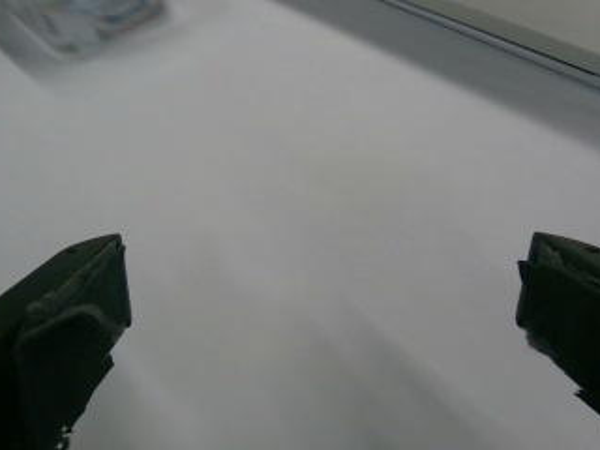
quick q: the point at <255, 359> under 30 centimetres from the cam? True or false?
true
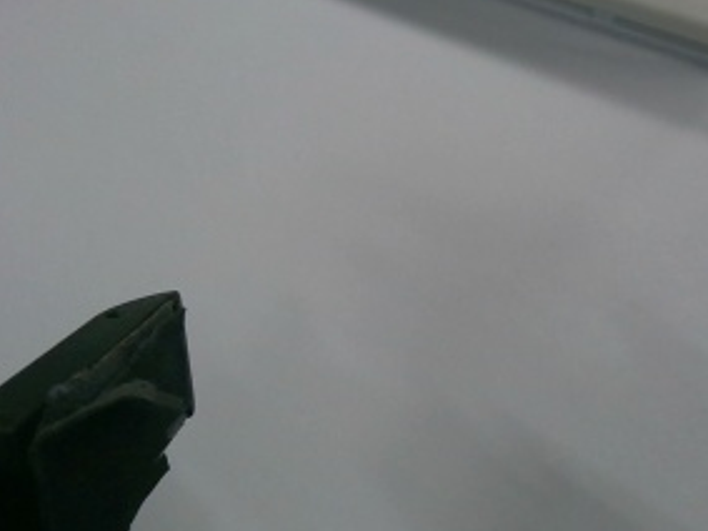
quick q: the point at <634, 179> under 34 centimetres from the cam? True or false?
true
